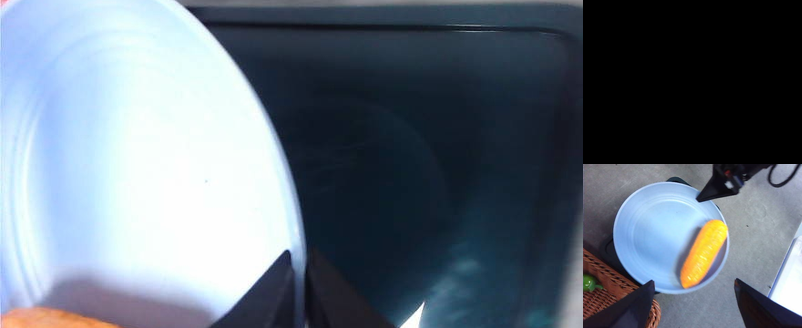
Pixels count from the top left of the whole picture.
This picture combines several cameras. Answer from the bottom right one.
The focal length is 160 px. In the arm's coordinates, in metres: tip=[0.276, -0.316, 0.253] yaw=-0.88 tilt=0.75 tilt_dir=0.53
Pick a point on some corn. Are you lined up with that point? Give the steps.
Corn: pixel (703, 252)
Spot straight below the gripper: (681, 299)
Offset right in the picture ≈ 0.033 m
Offset up in the picture ≈ 0.075 m
Picture right, in the arm's axes = (cos(yaw), sin(yaw)) = (cos(-0.88), sin(-0.88)) = (0.637, -0.771)
Picture up, in the arm's axes = (-sin(yaw), cos(yaw)) = (0.771, 0.637)
Move = offset right × picture right + offset up × picture up = 0.033 × (0.637, -0.771) + 0.075 × (0.771, 0.637) = (0.079, 0.022) m
Goal = tip + move = (0.276, -0.316) + (0.079, 0.022) = (0.355, -0.294) m
Length of the move = √(0.079² + 0.022²) = 0.082 m
Lined up (within 0.02 m)? 0.082 ≥ 0.02, so no
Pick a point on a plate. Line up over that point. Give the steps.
Plate: pixel (651, 232)
Spot straight below the gripper: (681, 299)
Offset right in the picture ≈ -0.065 m
Offset up in the picture ≈ 0.125 m
Picture right, in the arm's axes = (cos(yaw), sin(yaw)) = (cos(-0.88), sin(-0.88)) = (0.637, -0.771)
Picture up, in the arm's axes = (-sin(yaw), cos(yaw)) = (0.771, 0.637)
Move = offset right × picture right + offset up × picture up = -0.065 × (0.637, -0.771) + 0.125 × (0.771, 0.637) = (0.055, 0.130) m
Goal = tip + move = (0.276, -0.316) + (0.055, 0.130) = (0.331, -0.186) m
Length of the move = √(0.055² + 0.130²) = 0.141 m
Already lined up (within 0.02 m)? 0.141 ≥ 0.02, so no
